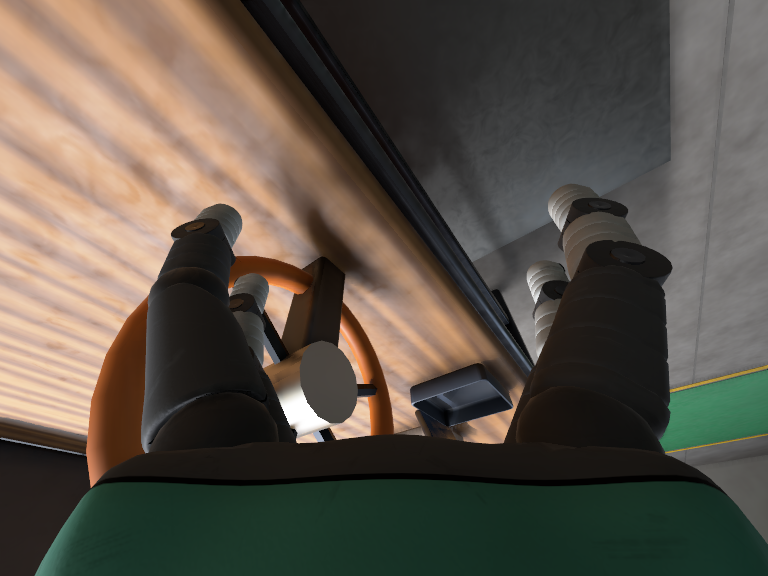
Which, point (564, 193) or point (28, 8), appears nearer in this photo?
point (564, 193)

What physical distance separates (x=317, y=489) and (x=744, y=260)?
232.0cm

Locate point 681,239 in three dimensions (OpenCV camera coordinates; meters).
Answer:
(1.400, -0.228, 1.337)

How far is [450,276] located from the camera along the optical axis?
13.26 inches

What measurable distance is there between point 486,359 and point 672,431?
4.369 m

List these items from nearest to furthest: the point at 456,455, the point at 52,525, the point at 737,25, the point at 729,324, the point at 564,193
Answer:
1. the point at 456,455
2. the point at 564,193
3. the point at 52,525
4. the point at 737,25
5. the point at 729,324

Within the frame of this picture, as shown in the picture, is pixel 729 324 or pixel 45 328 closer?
pixel 45 328

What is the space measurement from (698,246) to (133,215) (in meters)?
2.069

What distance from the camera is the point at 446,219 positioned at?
1216 mm

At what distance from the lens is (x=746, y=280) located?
5.060 ft

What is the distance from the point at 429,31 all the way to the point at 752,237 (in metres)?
1.768

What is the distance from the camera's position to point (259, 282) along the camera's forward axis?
0.142 m

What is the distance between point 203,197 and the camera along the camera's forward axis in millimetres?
236

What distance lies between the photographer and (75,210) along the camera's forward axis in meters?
0.241

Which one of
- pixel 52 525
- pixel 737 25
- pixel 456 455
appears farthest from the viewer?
pixel 737 25

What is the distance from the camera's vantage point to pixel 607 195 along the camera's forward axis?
1.169 m

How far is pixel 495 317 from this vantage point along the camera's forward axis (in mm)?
424

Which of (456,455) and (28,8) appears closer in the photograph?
(456,455)

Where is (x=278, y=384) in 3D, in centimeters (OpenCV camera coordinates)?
(-6.7, 6.1, 18.0)

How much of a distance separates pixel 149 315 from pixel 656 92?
4.641 feet

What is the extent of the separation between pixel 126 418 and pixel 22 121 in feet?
0.768

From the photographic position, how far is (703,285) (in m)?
1.553

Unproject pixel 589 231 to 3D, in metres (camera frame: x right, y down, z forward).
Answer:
(0.061, -0.017, 0.084)
